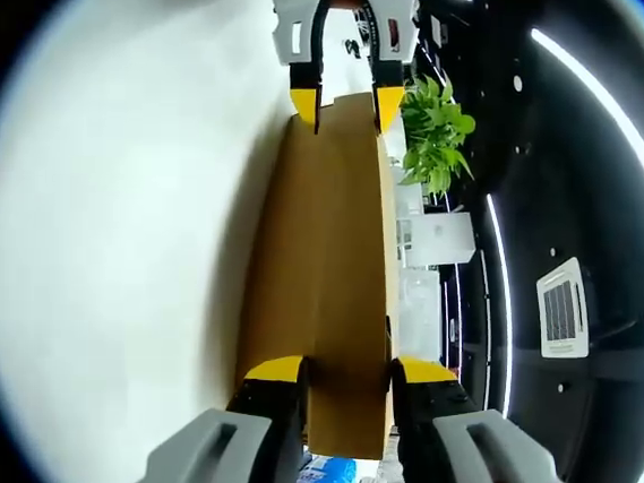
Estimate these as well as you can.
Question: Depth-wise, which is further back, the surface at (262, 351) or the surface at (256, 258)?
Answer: The surface at (256, 258) is the farther one.

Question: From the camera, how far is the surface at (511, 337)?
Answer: Somewhere near 2.707 m.

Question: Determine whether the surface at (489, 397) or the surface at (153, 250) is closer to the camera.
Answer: It looks like the surface at (153, 250) is nearer.

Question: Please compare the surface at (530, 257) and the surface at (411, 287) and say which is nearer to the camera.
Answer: Looks like the surface at (411, 287).

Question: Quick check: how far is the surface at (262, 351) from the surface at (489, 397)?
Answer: Just about 5.315 m.

